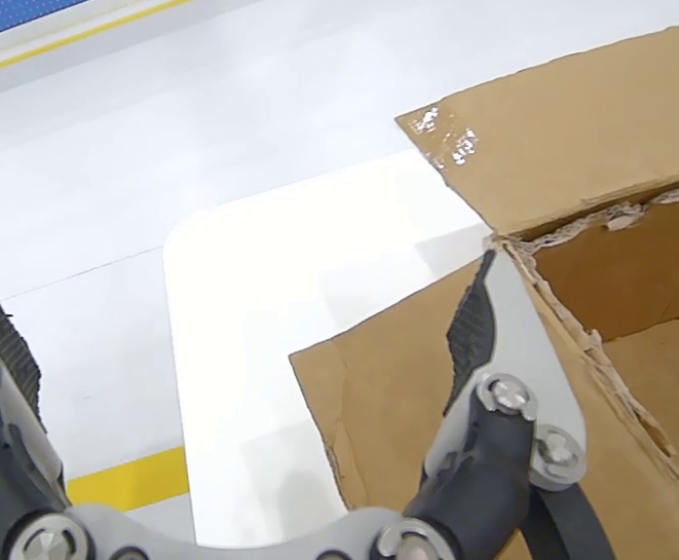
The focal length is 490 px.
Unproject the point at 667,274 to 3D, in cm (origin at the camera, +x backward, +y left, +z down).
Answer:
(-34.0, -19.6, -0.4)

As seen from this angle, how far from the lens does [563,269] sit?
0.961 feet

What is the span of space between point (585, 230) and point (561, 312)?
5.5 centimetres

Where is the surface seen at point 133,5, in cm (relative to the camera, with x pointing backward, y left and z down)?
(-238.9, 109.5, -149.9)

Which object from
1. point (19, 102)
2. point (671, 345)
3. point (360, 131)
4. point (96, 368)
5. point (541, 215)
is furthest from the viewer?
point (19, 102)

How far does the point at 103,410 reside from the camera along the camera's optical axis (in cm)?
112.0

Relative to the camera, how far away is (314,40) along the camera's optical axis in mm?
1973

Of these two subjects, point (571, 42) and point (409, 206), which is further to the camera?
point (571, 42)

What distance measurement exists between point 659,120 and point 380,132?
1.373 meters

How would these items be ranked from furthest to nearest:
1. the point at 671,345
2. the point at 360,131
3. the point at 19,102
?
the point at 19,102 > the point at 360,131 > the point at 671,345

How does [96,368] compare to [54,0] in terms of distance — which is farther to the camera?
[54,0]

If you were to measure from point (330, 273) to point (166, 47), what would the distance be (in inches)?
82.21

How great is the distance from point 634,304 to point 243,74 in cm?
181.3

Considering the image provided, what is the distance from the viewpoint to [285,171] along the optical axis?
1533mm

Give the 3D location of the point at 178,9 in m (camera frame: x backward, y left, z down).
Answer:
(-2.312, 0.803, -1.395)

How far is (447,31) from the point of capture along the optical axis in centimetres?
191.4

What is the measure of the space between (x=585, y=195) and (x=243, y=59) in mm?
1961

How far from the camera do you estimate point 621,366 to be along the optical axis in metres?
0.385

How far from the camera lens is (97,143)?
170.8cm

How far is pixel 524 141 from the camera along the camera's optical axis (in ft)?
0.952

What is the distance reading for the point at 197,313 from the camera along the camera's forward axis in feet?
1.411

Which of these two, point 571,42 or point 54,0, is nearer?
point 571,42

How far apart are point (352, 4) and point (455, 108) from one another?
2121 millimetres
